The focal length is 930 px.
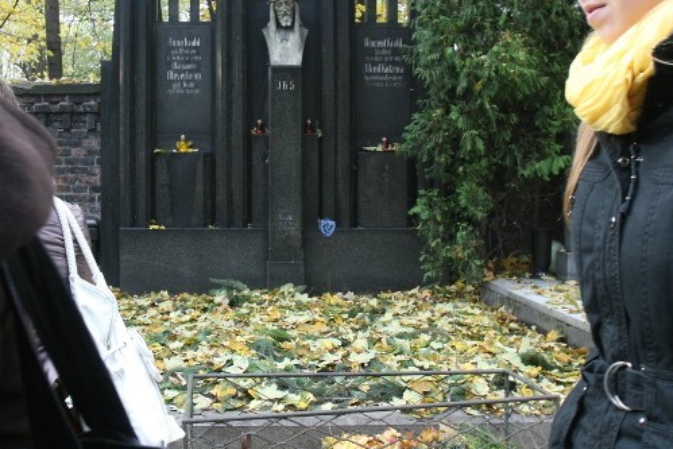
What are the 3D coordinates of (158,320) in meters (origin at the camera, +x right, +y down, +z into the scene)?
(-1.53, 0.83, 7.98)

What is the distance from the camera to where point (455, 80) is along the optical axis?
9.00 m

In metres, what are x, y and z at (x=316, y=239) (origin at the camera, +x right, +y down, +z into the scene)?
(-0.21, 0.15, 9.70)

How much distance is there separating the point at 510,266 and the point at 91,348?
8517mm

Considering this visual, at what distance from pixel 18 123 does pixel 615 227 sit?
1107 mm

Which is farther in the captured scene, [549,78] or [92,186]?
[92,186]

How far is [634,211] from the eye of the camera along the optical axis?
1679mm

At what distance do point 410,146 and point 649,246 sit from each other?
306 inches

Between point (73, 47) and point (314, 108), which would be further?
point (73, 47)

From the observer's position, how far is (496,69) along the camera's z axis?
8.56 m

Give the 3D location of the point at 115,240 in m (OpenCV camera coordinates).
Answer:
(-2.38, 0.18, 9.88)

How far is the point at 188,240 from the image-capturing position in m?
9.54

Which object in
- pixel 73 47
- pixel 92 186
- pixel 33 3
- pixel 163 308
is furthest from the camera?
pixel 73 47

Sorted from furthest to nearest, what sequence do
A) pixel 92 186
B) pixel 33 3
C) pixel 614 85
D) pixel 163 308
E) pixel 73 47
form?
1. pixel 73 47
2. pixel 33 3
3. pixel 92 186
4. pixel 163 308
5. pixel 614 85

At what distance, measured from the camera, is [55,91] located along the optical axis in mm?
11375

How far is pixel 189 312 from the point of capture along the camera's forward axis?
830 cm

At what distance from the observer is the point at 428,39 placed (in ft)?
29.7

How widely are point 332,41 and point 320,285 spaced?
254cm

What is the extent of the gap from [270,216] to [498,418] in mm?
5507

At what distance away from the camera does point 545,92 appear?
8888 mm

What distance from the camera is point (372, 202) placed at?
9.80m

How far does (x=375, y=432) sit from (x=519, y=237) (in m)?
5.36

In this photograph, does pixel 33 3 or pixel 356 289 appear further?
pixel 33 3
